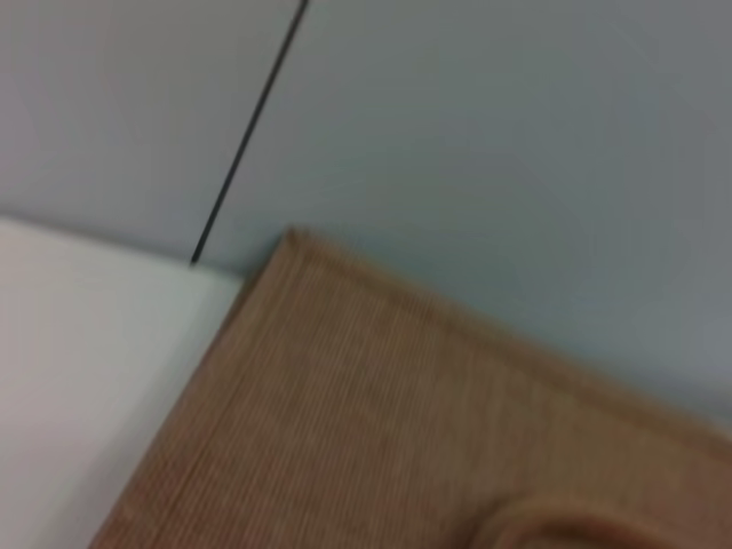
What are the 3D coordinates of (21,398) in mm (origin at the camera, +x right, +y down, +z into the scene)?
(-122, 44, 255)

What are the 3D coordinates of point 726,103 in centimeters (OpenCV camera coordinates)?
(15.7, -7.4, 29.9)

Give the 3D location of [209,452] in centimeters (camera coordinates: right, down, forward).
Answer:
(-5.6, 6.6, 26.5)

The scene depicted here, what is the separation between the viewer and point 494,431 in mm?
322

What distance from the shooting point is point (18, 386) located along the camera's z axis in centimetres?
25.8

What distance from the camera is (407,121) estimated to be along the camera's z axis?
0.302 m

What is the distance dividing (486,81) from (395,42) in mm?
42

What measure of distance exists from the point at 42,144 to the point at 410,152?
0.159 m

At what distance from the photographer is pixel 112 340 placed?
0.285m

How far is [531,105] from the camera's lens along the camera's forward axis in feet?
0.980

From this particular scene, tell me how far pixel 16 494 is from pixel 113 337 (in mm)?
72

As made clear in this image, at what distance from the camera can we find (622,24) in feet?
0.914

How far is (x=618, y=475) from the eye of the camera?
1.094 ft

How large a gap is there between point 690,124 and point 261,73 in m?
0.185

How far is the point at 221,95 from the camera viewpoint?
0.293 metres

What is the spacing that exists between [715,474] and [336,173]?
0.247 meters

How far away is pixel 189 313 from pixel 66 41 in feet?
0.400

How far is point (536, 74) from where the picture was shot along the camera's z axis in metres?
0.290
